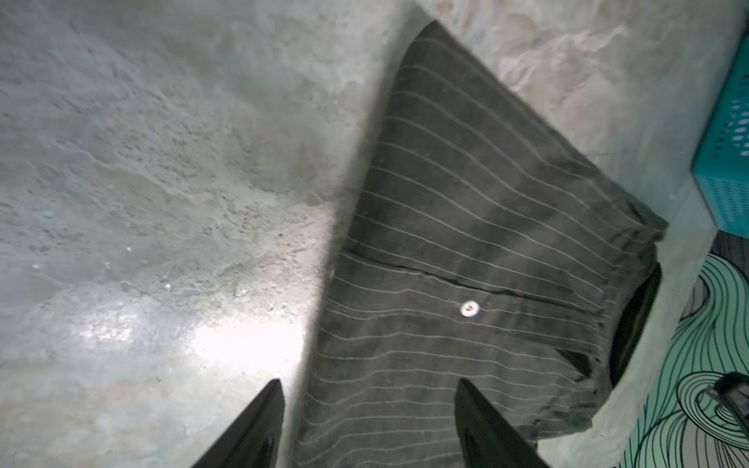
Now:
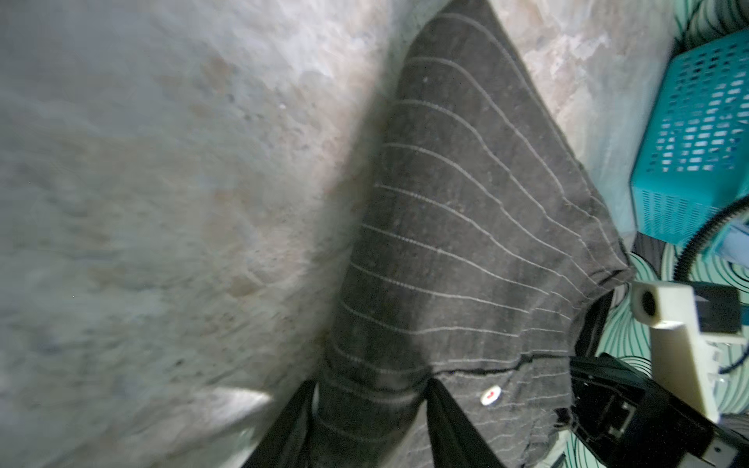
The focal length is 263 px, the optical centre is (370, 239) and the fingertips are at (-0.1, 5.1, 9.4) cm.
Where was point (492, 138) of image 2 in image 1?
[458, 110]
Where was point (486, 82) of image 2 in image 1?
[445, 74]
